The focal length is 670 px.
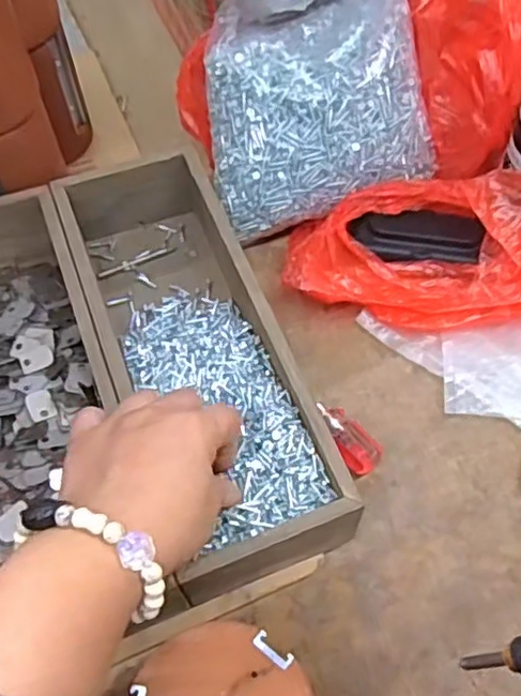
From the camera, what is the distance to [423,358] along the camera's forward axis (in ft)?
1.526

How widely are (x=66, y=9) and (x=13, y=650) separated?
2.020 feet

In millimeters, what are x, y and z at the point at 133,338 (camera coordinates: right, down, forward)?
(-83, -6, 448)

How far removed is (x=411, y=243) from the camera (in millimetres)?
491

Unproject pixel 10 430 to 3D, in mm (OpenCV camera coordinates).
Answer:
(-145, 49, 397)

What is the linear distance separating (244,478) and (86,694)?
0.501 ft

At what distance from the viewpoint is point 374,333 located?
0.475 m

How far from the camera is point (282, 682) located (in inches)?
10.76

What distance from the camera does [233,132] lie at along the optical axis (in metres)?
0.473

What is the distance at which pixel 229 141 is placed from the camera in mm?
476

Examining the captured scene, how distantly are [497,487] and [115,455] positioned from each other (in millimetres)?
253

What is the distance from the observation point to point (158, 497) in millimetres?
270

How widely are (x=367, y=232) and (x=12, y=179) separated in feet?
0.809

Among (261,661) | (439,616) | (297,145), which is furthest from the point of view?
(297,145)

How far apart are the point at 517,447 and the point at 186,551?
0.827 feet

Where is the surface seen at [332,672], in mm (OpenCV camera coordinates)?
(40, 181, 363)

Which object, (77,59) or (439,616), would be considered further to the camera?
(77,59)

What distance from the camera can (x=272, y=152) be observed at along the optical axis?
46.9 cm

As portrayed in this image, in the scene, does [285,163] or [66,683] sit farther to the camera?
[285,163]

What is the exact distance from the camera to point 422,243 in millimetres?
490

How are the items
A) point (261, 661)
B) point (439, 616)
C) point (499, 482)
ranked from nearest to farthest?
point (261, 661) < point (439, 616) < point (499, 482)

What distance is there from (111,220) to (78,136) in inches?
3.60

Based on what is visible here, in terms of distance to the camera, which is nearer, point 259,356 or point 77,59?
point 259,356
